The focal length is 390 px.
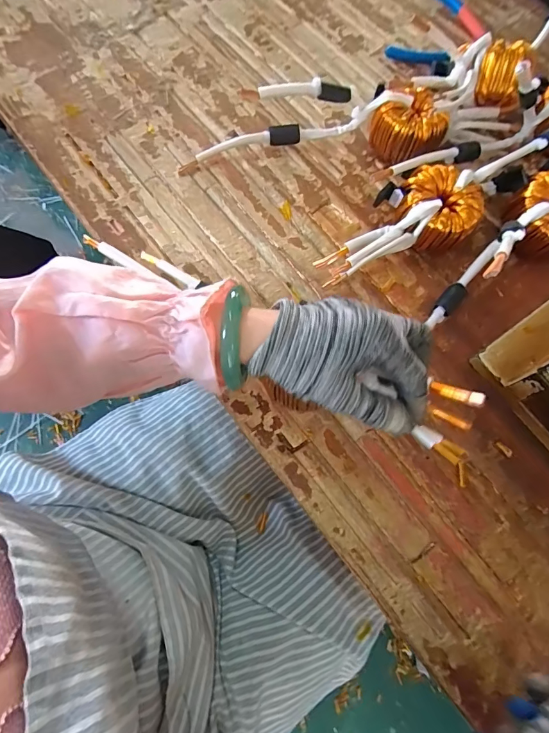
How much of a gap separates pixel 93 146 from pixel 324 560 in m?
0.486

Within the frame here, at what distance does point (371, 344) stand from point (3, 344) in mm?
227

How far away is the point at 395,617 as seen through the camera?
0.279 m

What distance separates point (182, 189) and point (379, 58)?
292 mm

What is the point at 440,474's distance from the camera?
1.021 feet

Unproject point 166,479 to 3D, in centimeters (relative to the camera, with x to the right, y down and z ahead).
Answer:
(-11.3, 11.8, 40.8)

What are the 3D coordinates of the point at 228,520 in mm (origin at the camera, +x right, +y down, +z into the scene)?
(-51, 168, 425)

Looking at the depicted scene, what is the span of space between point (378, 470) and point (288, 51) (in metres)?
0.487

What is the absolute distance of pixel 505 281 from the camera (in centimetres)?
36.9

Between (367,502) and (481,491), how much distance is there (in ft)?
0.298

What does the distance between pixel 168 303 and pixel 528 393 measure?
0.902ft

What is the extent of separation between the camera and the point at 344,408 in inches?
9.10

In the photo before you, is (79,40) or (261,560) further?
(79,40)

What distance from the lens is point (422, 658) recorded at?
10.62 inches

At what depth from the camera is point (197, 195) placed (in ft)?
1.303

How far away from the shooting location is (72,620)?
0.653 ft

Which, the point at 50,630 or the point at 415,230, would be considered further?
the point at 415,230

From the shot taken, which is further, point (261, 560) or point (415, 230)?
point (261, 560)

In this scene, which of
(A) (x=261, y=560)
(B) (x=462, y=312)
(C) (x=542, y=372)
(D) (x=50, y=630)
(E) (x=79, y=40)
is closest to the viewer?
(D) (x=50, y=630)

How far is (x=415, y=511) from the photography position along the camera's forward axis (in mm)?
302

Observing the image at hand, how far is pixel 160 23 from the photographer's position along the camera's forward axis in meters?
0.477

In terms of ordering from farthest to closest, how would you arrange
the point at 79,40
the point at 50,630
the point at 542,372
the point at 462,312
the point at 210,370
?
the point at 79,40
the point at 462,312
the point at 542,372
the point at 210,370
the point at 50,630

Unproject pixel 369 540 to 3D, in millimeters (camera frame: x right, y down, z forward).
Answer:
(71, 131, 295)
